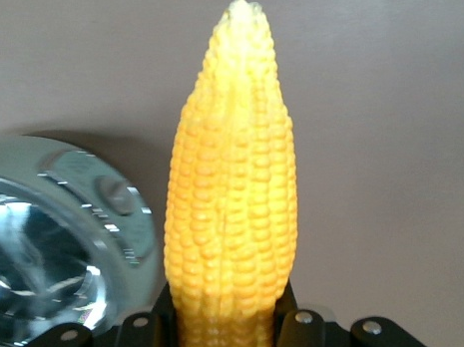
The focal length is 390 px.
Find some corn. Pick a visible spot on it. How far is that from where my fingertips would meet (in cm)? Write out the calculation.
Where the fingertips would meet: pixel (230, 284), depth ≈ 16.4 cm
Corn: pixel (232, 199), depth ≈ 11.3 cm
Ahead = object depth − fingertip depth = 11.3 − 16.4 = -5.1 cm
Right of the fingertips ≈ 0.4 cm
Down from the fingertips ≈ -4.3 cm
Total distance = √(ahead² + right² + down²) = √((-5.1)² + 0.4² + (-4.3)²) = 6.7 cm
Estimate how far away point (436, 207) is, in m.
0.439
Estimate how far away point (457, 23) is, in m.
0.396
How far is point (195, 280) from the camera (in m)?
0.117
